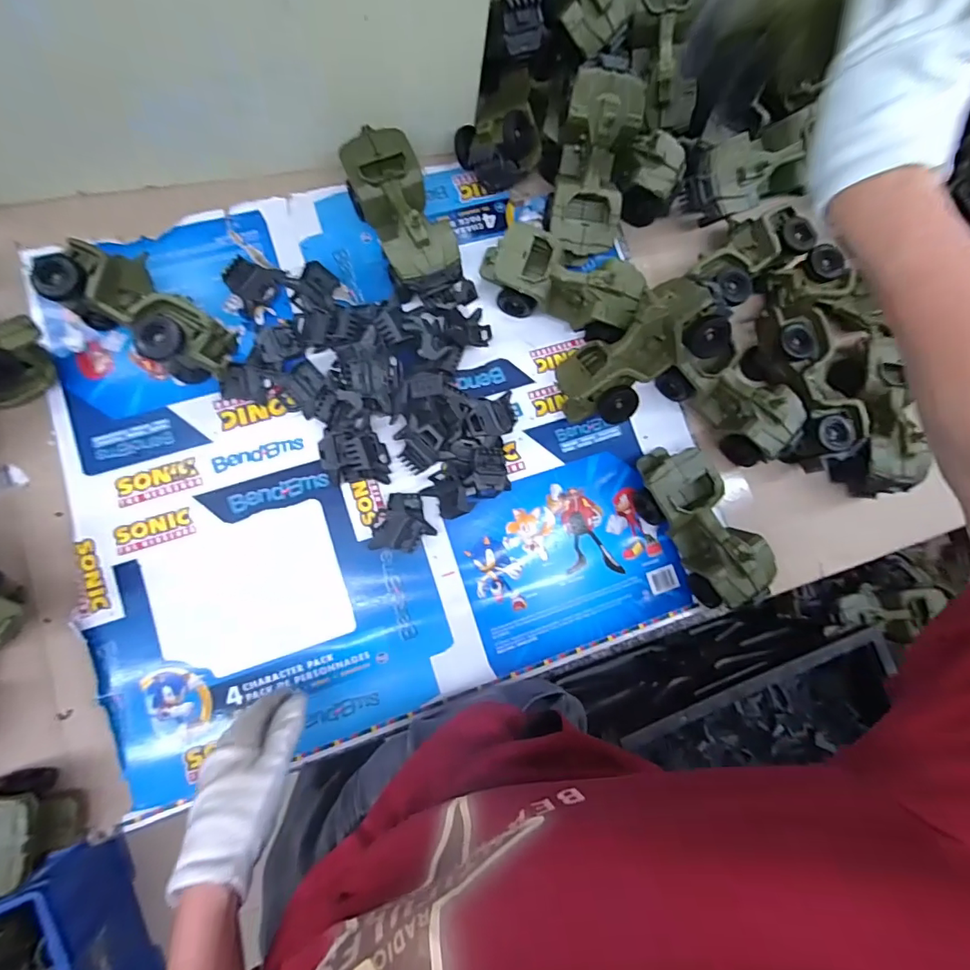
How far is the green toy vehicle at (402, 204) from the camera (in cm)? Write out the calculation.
Endpoints: (361, 127), (448, 302)
True span ≈ 22.5 cm
Apparent span = sqrt((448 - 361)^2 + (302 - 127)^2) = 195 px
Focal length ≈ 490 px
Distance from the camera = focal length * true span / apparent span = 490 * 22.5 / 195 = 56.5 cm
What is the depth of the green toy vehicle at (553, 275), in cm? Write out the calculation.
Endpoints: (484, 253), (635, 314)
True span ≈ 19.2 cm
Apparent span = sqrt((635 - 484)^2 + (314 - 253)^2) = 163 px
Distance from the camera = focal length * true span / apparent span = 490 * 19.2 / 163 = 57.7 cm
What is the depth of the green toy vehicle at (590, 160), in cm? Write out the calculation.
Endpoints: (616, 71), (573, 255)
True span ≈ 21.6 cm
Apparent span = sqrt((616 - 573)^2 + (255 - 71)^2) = 189 px
Distance from the camera = focal length * true span / apparent span = 490 * 21.6 / 189 = 56.0 cm
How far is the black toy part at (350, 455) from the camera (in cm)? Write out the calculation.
Endpoints: (320, 455), (389, 455)
True span ≈ 7.6 cm
Apparent span = 389 - 320 = 69 px
Distance from the camera = focal length * true span / apparent span = 490 * 7.6 / 69 = 54.0 cm
